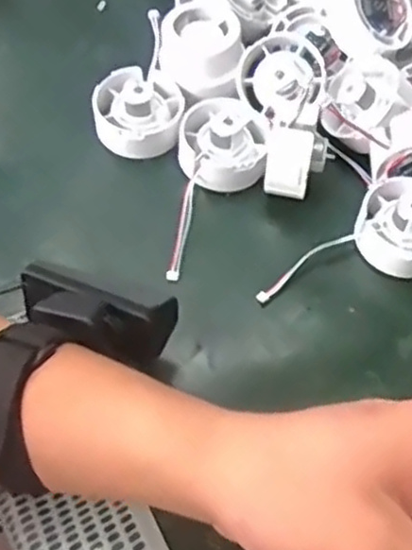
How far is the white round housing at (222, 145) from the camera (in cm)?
44.2
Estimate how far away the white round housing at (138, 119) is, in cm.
45.2
